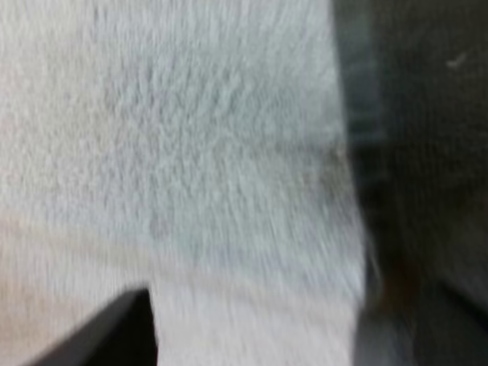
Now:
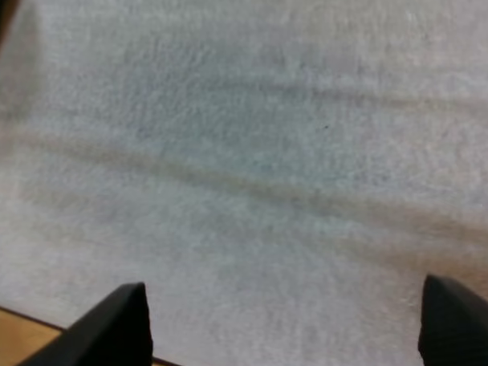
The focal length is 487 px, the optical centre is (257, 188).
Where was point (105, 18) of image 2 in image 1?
[61, 35]
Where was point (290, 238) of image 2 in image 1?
out of view
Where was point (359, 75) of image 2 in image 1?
out of view
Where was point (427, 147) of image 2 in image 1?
out of view
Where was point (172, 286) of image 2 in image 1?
out of view
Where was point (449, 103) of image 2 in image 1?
out of view
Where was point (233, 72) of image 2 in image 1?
[293, 128]
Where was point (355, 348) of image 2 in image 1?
out of view
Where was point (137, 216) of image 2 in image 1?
[178, 348]
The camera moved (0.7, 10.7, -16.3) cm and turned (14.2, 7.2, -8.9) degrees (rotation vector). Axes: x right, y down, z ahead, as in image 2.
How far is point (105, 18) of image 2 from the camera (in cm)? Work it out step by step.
Match in image 1: (61, 35)
Lens distortion: small
With the camera's turn undone = (61, 35) rotated by (-14.2, -7.2, 8.9) degrees = (16, 122)
Shift in y = 122 - 18 = 104 px
Pixels from centre = 122 - 188 = -66 px
Depth = (focal length · move down - pixels from centre · move ahead) / shift = (487 · 10.7 - (-66) · (-16.3)) / 104 = (5210.9 - 1075.8) / 104 = 4135.1 / 104 = 39.8 cm
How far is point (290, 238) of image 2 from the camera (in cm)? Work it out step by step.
Match in image 1: out of view, so can't triangulate
Depth ≈ 32.7 cm
